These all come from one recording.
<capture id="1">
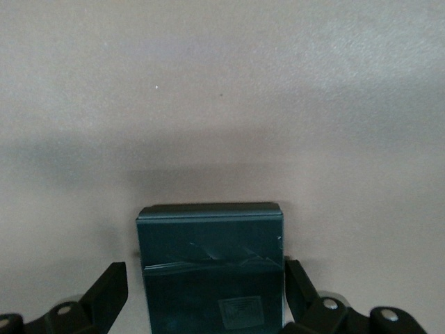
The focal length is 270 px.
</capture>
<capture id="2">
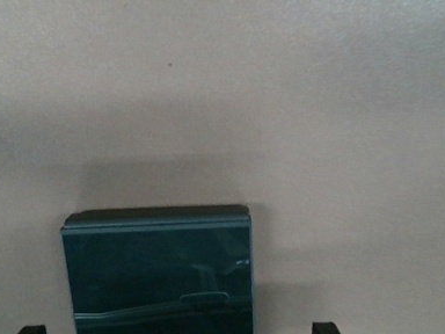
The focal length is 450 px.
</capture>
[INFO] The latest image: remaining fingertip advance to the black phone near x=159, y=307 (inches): 0.3
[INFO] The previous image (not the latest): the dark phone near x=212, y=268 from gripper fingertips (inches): 1.4
